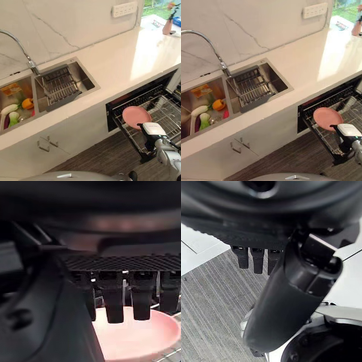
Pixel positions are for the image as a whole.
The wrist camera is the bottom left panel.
(1) how far is the point at (x=176, y=223) from the point at (x=140, y=278) in real life
Solution: 8.4 cm
(2) Can you tell me which is farther away, the point at (x=126, y=236) or the point at (x=76, y=278)?
Solution: the point at (x=76, y=278)
(3) How far is the point at (x=74, y=285) from where the picture was taken?
Solution: 7.3 cm
(4) Which is nearer to the camera, would you say: the point at (x=140, y=278) or the point at (x=176, y=223)?
Solution: the point at (x=176, y=223)
(5) Need depth of the point at (x=74, y=306) from the camera.
Solution: 6.8 cm
